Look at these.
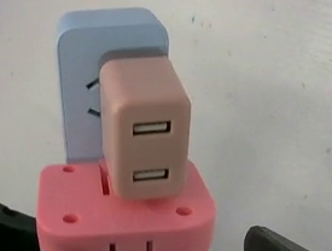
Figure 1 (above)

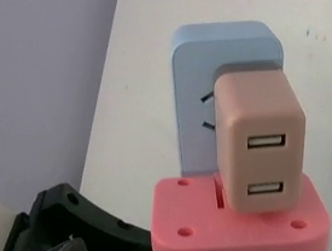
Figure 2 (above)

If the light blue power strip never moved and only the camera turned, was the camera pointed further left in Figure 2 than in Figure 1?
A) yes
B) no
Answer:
A)
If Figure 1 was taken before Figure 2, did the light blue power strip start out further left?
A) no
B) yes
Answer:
B)
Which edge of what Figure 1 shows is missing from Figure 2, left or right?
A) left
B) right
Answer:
B)
